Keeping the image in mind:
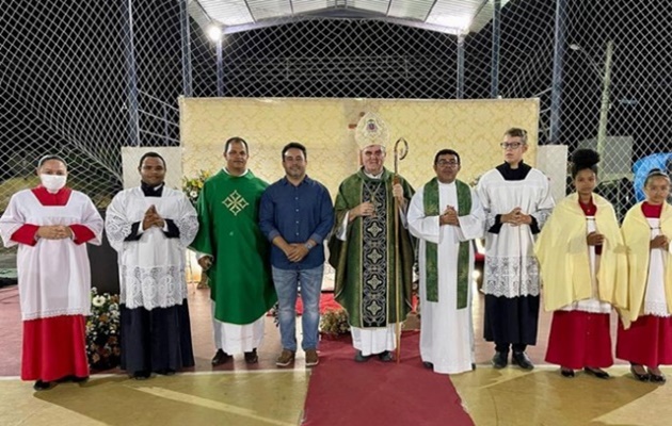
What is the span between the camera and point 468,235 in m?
3.94

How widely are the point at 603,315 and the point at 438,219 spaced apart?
1.33 m

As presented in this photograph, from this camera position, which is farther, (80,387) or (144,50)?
(144,50)

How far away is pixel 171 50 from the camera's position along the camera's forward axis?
8.55m

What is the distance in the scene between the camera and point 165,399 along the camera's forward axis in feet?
11.9

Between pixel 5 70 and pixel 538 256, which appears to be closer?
pixel 538 256

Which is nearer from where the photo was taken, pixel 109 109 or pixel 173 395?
pixel 173 395

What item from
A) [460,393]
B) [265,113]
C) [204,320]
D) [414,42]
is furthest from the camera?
[414,42]

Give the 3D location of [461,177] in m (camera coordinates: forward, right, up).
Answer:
(7.20, 1.66, 0.47)

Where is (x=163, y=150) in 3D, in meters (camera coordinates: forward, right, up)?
(6.95, -2.19, 0.79)

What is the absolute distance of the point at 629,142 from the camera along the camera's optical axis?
24.9 feet

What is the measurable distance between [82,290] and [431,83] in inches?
307

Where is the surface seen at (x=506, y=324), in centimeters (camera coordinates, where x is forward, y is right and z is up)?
(408, 127, -83)

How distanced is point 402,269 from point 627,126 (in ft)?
23.2

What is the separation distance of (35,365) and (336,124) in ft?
14.7

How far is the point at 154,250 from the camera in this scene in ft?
12.8

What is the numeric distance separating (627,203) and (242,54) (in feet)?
22.2

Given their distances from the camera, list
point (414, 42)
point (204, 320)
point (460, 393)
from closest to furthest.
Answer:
point (460, 393)
point (204, 320)
point (414, 42)

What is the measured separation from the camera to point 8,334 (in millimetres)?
5145

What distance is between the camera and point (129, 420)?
3330mm

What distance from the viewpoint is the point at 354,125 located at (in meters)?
7.06

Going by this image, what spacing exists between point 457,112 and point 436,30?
5.20ft

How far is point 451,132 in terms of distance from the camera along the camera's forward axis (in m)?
7.14
